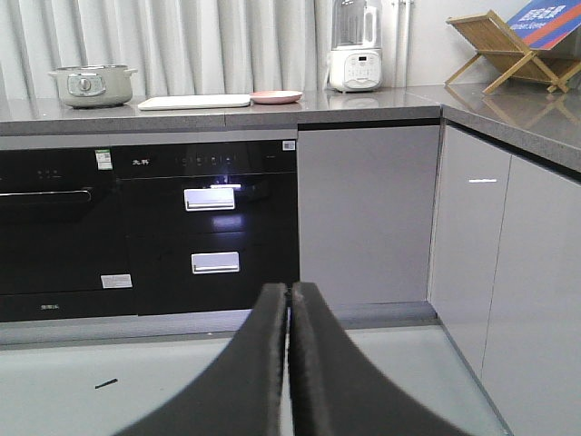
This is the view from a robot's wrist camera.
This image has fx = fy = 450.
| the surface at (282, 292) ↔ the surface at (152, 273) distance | 5.2 feet |
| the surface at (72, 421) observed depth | 4.4 feet |
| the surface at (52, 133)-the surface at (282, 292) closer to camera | the surface at (282, 292) |
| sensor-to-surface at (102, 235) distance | 5.0 feet |
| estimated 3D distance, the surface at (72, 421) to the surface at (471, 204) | 4.3 feet |
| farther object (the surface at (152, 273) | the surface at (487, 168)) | the surface at (152, 273) |
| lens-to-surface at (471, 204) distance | 4.1 feet |
